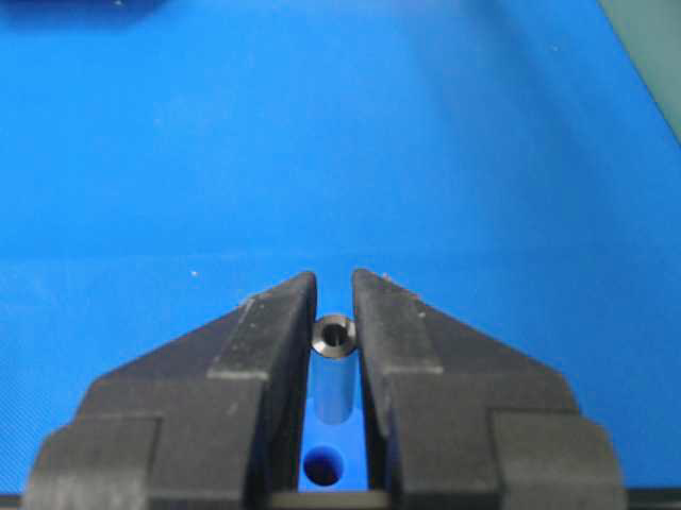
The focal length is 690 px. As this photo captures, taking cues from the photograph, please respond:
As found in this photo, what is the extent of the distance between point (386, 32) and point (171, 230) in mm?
226

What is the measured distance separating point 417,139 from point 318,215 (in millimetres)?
90

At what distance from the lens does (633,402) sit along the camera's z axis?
31.6 cm

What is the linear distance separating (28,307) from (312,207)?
0.149 metres

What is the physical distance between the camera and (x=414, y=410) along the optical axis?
0.285ft

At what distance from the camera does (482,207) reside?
0.388 m

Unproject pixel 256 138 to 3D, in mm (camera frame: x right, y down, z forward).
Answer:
(-46, -74, 403)

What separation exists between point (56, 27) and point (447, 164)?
264 mm

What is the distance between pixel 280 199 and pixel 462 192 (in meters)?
0.104

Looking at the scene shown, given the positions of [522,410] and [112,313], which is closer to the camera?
[522,410]

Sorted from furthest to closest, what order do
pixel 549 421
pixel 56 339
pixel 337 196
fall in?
pixel 337 196
pixel 56 339
pixel 549 421

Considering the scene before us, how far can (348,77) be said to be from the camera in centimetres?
44.7

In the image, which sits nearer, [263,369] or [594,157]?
[263,369]

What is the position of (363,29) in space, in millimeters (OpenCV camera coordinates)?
(19, -164, 479)

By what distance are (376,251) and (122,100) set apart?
0.180m

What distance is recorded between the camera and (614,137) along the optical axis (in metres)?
0.439

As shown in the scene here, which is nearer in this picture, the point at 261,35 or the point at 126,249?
the point at 126,249

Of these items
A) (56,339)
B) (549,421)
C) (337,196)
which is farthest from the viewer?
(337,196)

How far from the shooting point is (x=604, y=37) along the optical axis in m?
0.504

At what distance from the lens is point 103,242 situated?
34.2cm

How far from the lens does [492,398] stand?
8.7cm

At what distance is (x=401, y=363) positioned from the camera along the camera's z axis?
0.101 meters

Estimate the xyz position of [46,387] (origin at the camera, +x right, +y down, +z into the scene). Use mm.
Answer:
(-121, 51, 288)
